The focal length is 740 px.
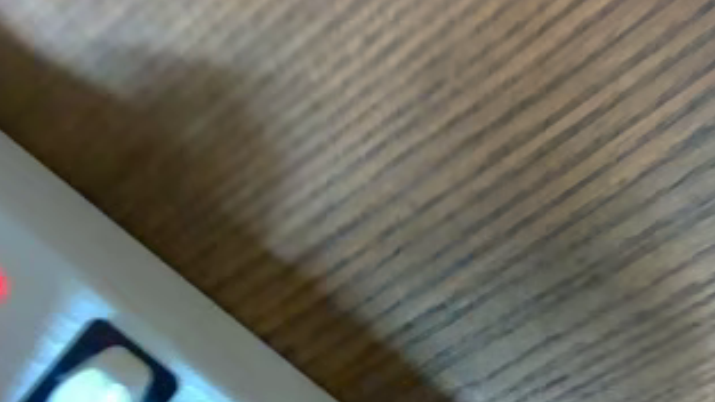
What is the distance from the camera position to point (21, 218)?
0.111 m

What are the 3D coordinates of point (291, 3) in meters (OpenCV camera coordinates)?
(-0.009, -0.028, 0.109)

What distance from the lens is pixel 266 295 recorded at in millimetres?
122

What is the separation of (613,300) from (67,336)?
79 millimetres

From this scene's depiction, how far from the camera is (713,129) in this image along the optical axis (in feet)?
0.326

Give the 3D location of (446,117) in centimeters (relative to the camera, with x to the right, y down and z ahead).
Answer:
(1.3, -1.2, 10.8)

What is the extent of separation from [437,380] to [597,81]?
54 mm

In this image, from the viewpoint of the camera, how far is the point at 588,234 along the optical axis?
107 millimetres

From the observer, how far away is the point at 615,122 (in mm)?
102

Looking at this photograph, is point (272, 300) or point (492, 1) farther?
point (272, 300)

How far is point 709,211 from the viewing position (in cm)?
10.2

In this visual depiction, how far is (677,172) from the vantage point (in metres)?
0.102

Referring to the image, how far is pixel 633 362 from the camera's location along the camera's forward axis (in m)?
0.111

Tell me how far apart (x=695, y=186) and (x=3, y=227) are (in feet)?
0.320

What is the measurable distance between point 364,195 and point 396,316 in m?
0.020

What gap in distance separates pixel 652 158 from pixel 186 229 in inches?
2.87

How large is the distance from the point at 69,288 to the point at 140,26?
0.039m

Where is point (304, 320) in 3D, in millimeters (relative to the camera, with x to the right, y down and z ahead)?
(-8, 19, 122)

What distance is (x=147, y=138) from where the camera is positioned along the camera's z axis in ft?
0.394
